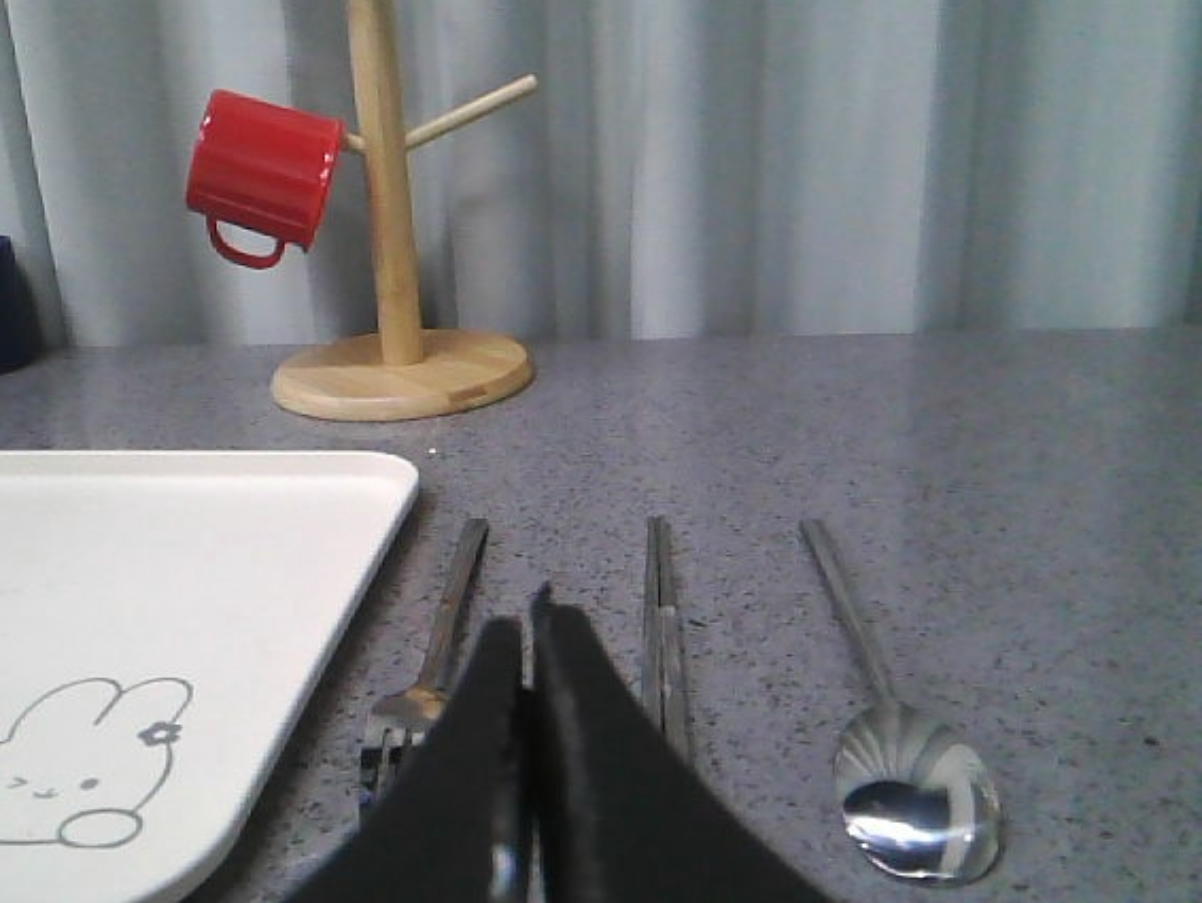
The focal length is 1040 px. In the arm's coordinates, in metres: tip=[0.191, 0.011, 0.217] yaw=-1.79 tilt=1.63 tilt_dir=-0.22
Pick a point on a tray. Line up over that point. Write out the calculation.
Tray: at (90, 636)
Spot straight below the gripper: below the picture
Error right in the picture ≈ -0.154 m
Error up in the picture ≈ 0.207 m
Picture right, in the arm's axes = (cos(yaw), sin(yaw)) = (cos(-1.79), sin(-1.79)) = (-0.217, -0.976)
Picture up, in the arm's axes = (-sin(yaw), cos(yaw)) = (0.976, -0.217)
Move = error right · picture right + error up · picture up = -0.154 · (-0.217, -0.976) + 0.207 · (0.976, -0.217) = (0.235, 0.105) m
New position = tip + move = (0.191, 0.011) + (0.235, 0.105) = (0.426, 0.116) m
Distance to move = √(0.235² + 0.105²) = 0.257 m
Lined up to begin with (within 0.02 m)? 0.257 ≥ 0.02, so no
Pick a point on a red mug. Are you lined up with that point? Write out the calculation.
Red mug: at (260, 173)
Spot straight below the gripper: below the picture
Error right in the picture ≈ -0.134 m
Error up in the picture ≈ 0.426 m
Picture right, in the arm's axes = (cos(yaw), sin(yaw)) = (cos(-1.79), sin(-1.79)) = (-0.217, -0.976)
Picture up, in the arm's axes = (-sin(yaw), cos(yaw)) = (0.976, -0.217)
Move = error right · picture right + error up · picture up = -0.134 · (-0.217, -0.976) + 0.426 · (0.976, -0.217) = (0.445, 0.038) m
New position = tip + move = (0.191, 0.011) + (0.445, 0.038) = (0.636, 0.049) m
Distance to move = √(0.445² + 0.038²) = 0.447 m
Lined up (within 0.02 m)? 0.447 ≥ 0.02, so no
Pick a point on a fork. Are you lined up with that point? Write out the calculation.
Fork: at (402, 717)
Spot straight below the gripper: below the picture
Error right in the picture ≈ -0.039 m
Error up in the picture ≈ 0.126 m
Picture right, in the arm's axes = (cos(yaw), sin(yaw)) = (cos(-1.79), sin(-1.79)) = (-0.217, -0.976)
Picture up, in the arm's axes = (-sin(yaw), cos(yaw)) = (0.976, -0.217)
Move = error right · picture right + error up · picture up = -0.039 · (-0.217, -0.976) + 0.126 · (0.976, -0.217) = (0.131, 0.011) m
New position = tip + move = (0.191, 0.011) + (0.131, 0.011) = (0.322, 0.022) m
Distance to move = √(0.131² + 0.011²) = 0.131 m
Lined up (within 0.02 m)? 0.131 ≥ 0.02, so no
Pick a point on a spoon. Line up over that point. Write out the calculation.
Spoon: at (912, 785)
Spot straight below the gripper: below the picture
Error right in the picture ≈ 0.083 m
Error up in the picture ≈ 0.112 m
Picture right, in the arm's axes = (cos(yaw), sin(yaw)) = (cos(-1.79), sin(-1.79)) = (-0.217, -0.976)
Picture up, in the arm's axes = (-sin(yaw), cos(yaw)) = (0.976, -0.217)
Move = error right · picture right + error up · picture up = 0.083 · (-0.217, -0.976) + 0.112 · (0.976, -0.217) = (0.091, -0.105) m
New position = tip + move = (0.191, 0.011) + (0.091, -0.105) = (0.282, -0.094) m
Distance to move = √(0.091² + (-0.105)²) = 0.139 m
Lined up to begin with (within 0.02 m)? 0.139 ≥ 0.02, so no
